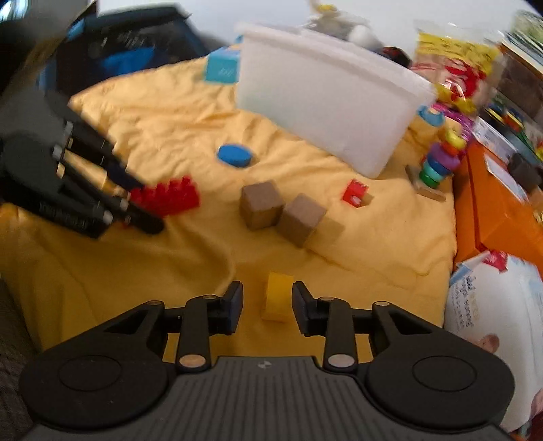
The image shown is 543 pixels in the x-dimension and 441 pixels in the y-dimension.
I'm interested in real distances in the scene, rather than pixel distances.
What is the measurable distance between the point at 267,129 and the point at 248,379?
30.4 cm

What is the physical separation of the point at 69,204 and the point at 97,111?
0.28 meters

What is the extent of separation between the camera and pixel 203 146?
0.28 m

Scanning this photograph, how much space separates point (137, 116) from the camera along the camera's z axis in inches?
11.69

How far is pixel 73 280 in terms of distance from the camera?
14.4cm

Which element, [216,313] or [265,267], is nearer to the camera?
[216,313]

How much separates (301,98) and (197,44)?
0.69m

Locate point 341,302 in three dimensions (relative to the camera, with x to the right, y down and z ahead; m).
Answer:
(0.029, 0.030, 0.097)

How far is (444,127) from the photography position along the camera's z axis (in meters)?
0.33

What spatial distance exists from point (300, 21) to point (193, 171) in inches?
31.28

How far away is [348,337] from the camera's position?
6.9 cm

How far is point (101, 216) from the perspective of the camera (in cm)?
12.3

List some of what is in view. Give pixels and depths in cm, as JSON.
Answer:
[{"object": "small yellow brick", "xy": [277, 299], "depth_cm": 16.2}, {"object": "rumpled yellow cloth", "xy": [190, 112], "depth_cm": 30.8}]

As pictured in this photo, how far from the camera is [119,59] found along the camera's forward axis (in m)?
0.53

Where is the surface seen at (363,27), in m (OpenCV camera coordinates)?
(0.257, -0.543, 0.491)

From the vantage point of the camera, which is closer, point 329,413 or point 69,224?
point 329,413

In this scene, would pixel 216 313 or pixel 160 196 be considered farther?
pixel 160 196

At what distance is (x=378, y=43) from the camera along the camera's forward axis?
510mm
